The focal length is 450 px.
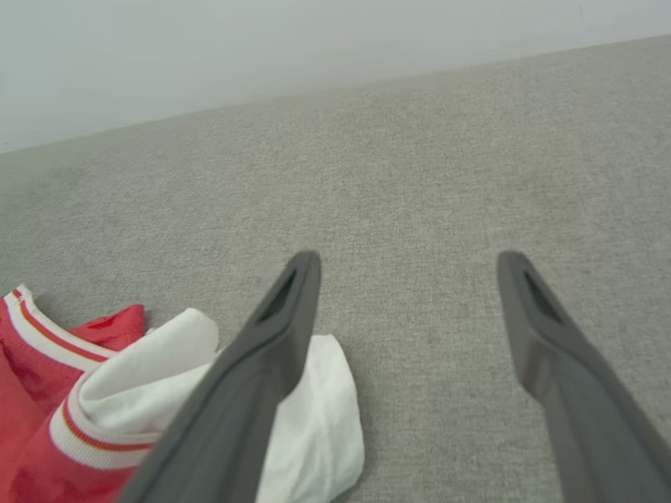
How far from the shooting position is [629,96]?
0.909 feet

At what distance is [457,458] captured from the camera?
0.169 m

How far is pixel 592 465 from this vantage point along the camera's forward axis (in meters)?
0.060

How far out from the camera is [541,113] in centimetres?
28.9

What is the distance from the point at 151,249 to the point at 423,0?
1.373ft

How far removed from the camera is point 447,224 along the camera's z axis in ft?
0.794

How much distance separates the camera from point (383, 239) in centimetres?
24.9

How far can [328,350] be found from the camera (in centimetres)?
19.8

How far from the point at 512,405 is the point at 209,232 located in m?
0.215

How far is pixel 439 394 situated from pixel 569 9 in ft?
1.663

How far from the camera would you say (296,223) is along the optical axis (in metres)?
0.282

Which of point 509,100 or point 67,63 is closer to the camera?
point 509,100

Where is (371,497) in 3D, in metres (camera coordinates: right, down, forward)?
(0.014, 0.095, 0.172)

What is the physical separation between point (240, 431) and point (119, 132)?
0.505m

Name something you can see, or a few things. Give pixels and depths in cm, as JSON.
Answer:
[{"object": "plain white wall", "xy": [368, 1], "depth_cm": 51.6}]

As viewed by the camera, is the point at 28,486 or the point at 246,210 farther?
the point at 246,210

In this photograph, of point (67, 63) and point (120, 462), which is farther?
point (67, 63)

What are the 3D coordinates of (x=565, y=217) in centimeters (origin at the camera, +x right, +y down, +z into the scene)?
(12.3, -1.8, 22.1)
